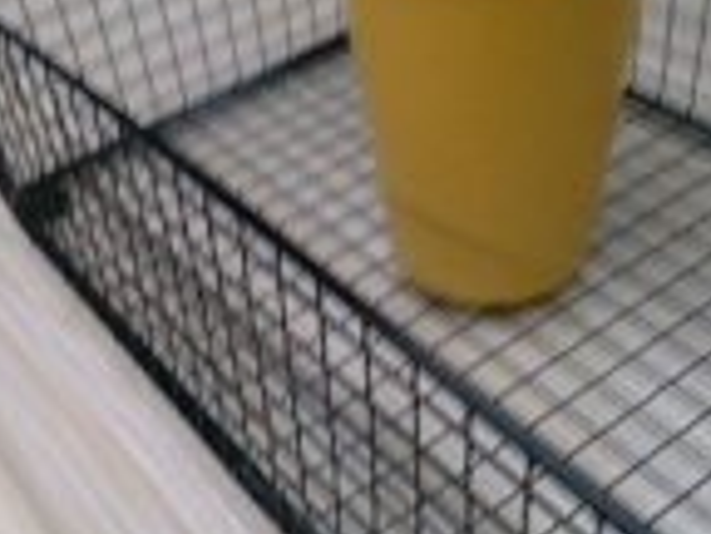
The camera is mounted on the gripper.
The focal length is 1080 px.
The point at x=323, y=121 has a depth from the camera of 41.7 cm.
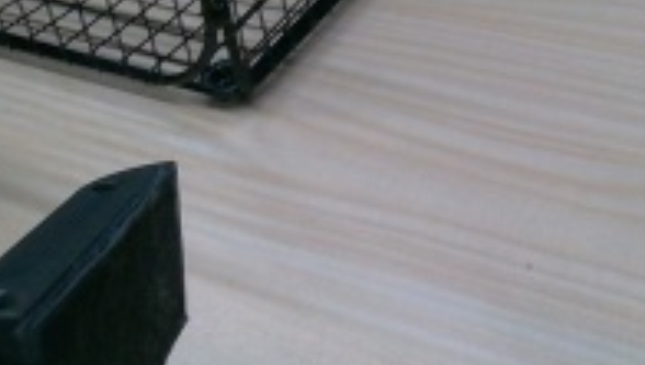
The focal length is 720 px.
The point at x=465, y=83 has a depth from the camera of 22.8 cm.
